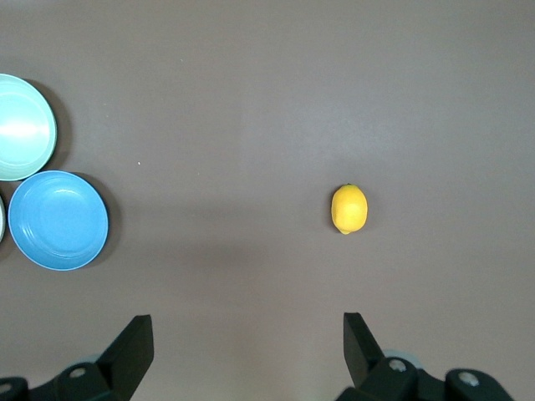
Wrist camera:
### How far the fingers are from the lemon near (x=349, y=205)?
Around 0.431 metres

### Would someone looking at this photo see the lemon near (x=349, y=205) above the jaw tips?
Yes

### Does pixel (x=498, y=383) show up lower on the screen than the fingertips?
Yes

